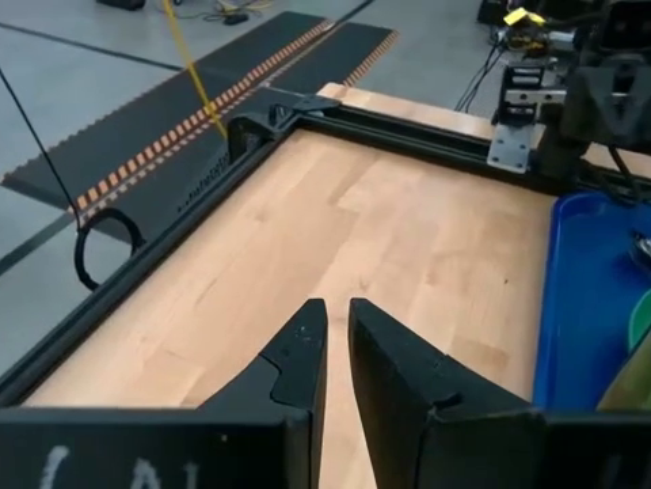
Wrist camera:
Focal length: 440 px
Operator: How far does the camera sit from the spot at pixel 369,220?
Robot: Its depth is about 52.9 cm.
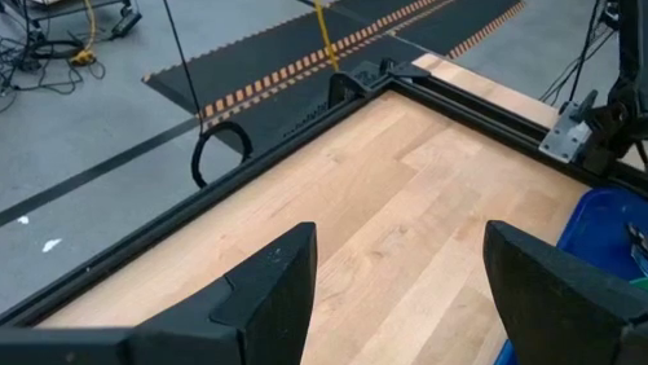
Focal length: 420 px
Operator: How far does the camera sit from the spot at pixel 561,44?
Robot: Its depth is about 283.2 cm.
